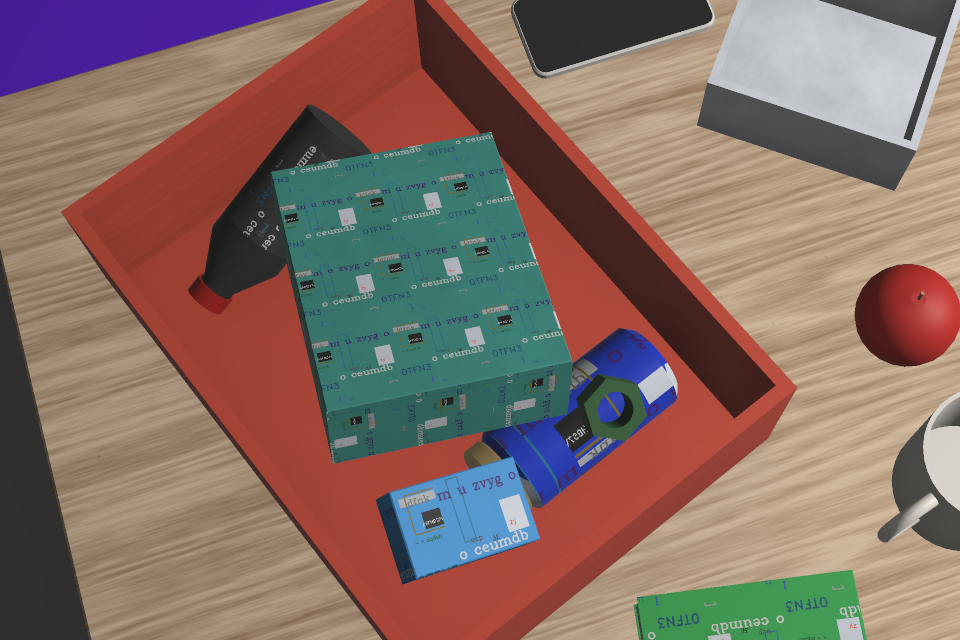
For this image, determine the depth of the box located at [419, 297]. I need it in cm. Leave out the unit.
94.5
what is distance of the spot at [817, 465] to the camera
I need it in cm. Leave out the unit.
107.7
What distance is the spot at [187, 234] from the camera at? I need it in cm. Leave out the unit.
114.5
